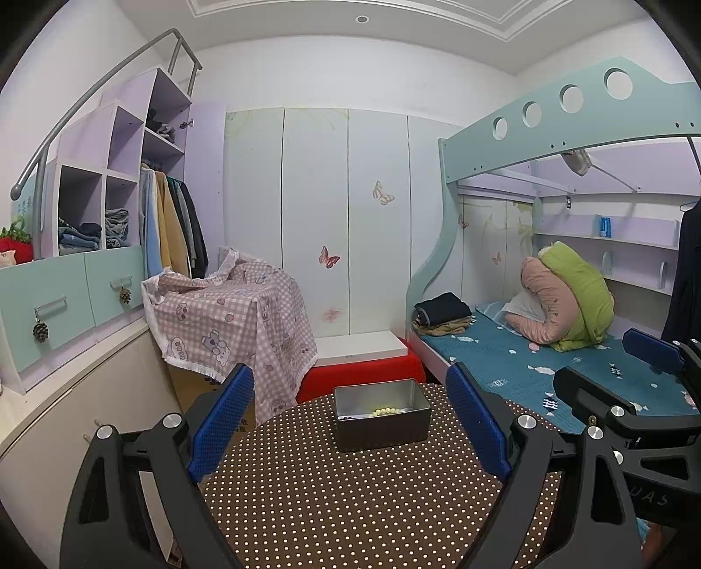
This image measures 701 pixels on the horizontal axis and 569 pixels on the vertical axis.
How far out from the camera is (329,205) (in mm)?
1564

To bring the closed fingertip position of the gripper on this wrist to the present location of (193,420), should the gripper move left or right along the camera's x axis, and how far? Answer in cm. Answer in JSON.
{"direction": "left", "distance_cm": 5.5}

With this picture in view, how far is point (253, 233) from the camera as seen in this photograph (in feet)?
4.95

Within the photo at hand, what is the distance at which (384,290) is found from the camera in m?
1.74

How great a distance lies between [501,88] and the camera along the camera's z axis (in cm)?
156.9

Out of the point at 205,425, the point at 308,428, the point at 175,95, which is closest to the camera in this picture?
the point at 205,425

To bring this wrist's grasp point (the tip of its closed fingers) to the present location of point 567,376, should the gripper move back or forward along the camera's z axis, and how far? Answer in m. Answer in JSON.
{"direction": "back", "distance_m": 0.031}

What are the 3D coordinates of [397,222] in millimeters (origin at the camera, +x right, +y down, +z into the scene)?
(294, -450, 1657)

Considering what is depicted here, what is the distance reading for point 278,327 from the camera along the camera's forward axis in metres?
1.05

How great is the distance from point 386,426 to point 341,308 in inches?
53.20

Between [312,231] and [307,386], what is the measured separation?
886mm

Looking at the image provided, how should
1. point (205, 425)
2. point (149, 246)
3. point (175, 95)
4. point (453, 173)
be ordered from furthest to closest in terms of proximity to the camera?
point (453, 173)
point (175, 95)
point (149, 246)
point (205, 425)

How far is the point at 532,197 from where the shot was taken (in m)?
1.76

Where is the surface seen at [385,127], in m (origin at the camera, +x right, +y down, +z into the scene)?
(0.223, -1.079, 1.515)

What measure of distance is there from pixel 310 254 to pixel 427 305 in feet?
2.53

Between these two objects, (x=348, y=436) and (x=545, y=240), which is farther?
(x=545, y=240)

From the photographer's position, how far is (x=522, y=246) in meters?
1.86

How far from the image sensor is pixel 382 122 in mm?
1506

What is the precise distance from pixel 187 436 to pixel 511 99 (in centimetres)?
275.8

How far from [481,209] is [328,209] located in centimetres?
109.5

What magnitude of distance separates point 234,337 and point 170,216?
0.67 metres

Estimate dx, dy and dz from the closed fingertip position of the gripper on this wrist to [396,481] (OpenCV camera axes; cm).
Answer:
(6.2, 22.1, 17.0)

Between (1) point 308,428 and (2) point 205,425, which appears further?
(1) point 308,428

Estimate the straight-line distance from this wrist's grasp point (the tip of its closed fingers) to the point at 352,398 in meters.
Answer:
0.35

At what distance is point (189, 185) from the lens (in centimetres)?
128.2

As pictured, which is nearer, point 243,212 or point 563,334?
point 563,334

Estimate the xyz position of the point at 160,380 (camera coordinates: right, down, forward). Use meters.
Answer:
(-0.717, 0.328, 0.797)
